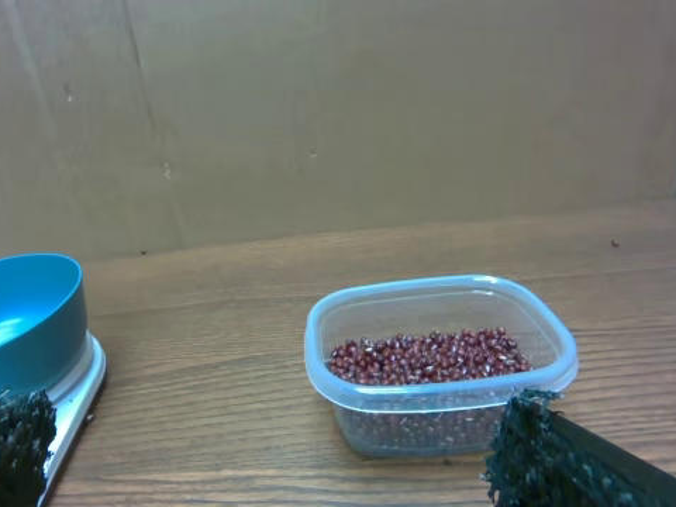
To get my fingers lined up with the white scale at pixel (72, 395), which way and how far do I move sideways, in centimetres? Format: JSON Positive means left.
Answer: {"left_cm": 16.4}
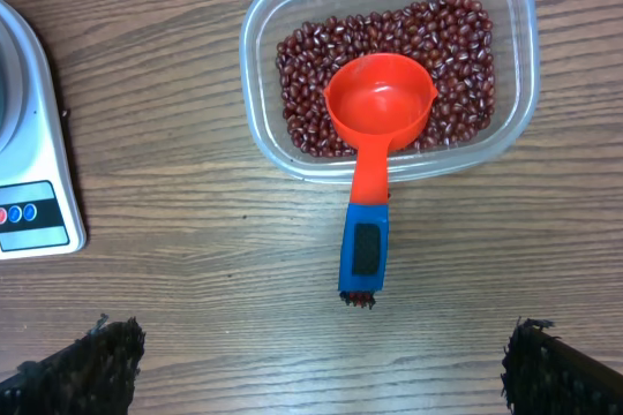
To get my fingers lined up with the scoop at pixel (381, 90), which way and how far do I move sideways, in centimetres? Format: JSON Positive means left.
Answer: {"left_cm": -3.4}
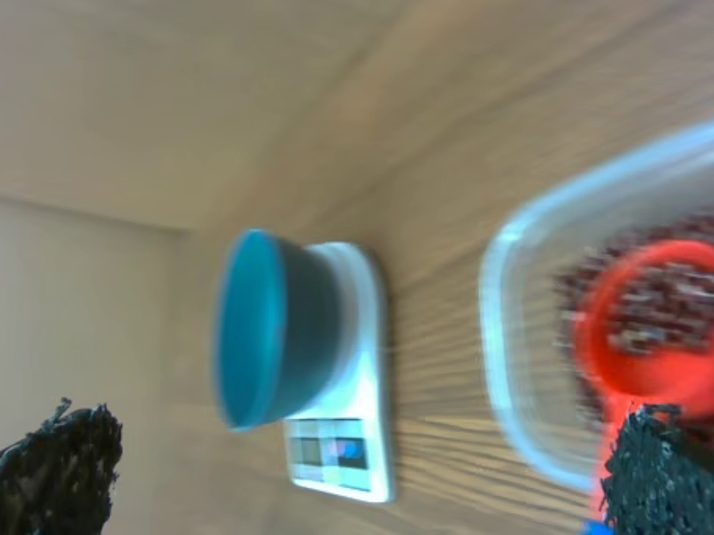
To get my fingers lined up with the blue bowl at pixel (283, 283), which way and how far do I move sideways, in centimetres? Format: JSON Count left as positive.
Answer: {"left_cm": 6.5}
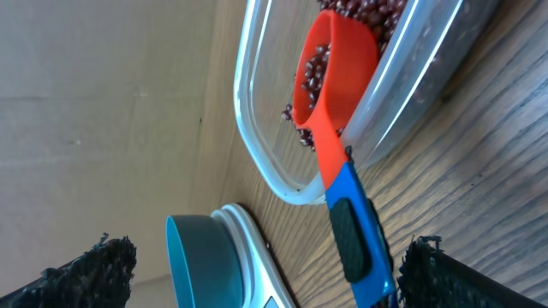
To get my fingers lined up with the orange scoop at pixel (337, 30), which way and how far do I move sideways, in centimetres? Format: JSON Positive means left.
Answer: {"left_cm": -3.1}
